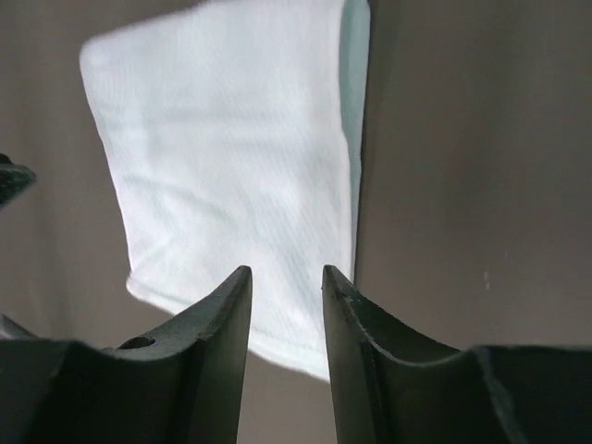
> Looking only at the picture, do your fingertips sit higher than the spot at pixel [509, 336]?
yes
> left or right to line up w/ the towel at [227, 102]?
left
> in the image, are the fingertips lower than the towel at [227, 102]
yes
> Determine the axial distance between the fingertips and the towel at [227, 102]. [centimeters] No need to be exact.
14cm
